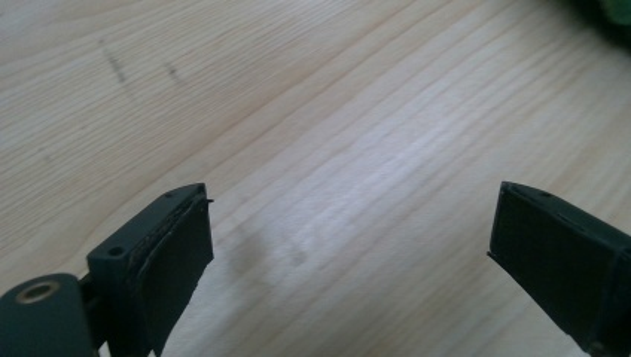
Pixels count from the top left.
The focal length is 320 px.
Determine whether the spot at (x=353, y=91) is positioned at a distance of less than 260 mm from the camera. yes
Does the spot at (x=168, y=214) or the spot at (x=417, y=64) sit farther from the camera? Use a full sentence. Between the spot at (x=168, y=214) and the spot at (x=417, y=64), the more distant from the lens is the spot at (x=417, y=64).
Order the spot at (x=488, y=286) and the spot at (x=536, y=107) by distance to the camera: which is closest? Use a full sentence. Of the spot at (x=488, y=286) and the spot at (x=536, y=107), the one in front from the camera's view is the spot at (x=488, y=286).
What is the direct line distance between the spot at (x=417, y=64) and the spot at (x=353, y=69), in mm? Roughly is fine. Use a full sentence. A straight line from the spot at (x=417, y=64) to the spot at (x=353, y=69) would be 29 mm long.
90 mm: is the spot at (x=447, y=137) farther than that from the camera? yes
